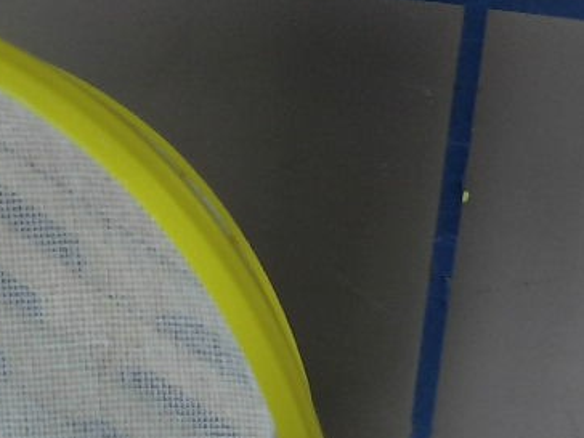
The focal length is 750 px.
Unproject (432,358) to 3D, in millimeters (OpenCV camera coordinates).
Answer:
(62, 62, 330)

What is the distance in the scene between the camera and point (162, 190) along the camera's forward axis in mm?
124

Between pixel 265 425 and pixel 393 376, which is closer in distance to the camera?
pixel 265 425

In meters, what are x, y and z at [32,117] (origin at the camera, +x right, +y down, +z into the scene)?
(-0.050, -0.020, 0.145)

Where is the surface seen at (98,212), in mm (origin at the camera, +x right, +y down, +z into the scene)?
(-39, -1, 150)

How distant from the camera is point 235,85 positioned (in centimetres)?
31.7

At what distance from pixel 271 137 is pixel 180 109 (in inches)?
1.57

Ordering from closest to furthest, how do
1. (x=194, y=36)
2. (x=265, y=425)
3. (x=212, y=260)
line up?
1. (x=212, y=260)
2. (x=265, y=425)
3. (x=194, y=36)

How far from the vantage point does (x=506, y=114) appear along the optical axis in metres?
0.328

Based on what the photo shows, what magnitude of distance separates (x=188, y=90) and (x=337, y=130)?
65 millimetres

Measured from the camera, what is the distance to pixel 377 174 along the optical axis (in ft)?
1.064

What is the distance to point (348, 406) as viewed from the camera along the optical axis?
12.91 inches

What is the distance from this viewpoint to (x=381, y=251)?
0.326 meters

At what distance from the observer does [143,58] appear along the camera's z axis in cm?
31.4

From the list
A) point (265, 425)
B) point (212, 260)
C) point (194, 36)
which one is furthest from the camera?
point (194, 36)

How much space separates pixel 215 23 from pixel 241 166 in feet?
0.194

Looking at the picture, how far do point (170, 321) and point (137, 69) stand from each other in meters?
0.184

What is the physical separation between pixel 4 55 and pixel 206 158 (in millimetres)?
194

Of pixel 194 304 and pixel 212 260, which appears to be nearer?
pixel 212 260

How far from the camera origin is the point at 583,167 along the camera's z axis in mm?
332

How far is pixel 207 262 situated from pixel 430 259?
0.217 meters

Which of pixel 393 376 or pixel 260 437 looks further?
pixel 393 376

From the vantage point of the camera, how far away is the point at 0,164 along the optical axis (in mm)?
149
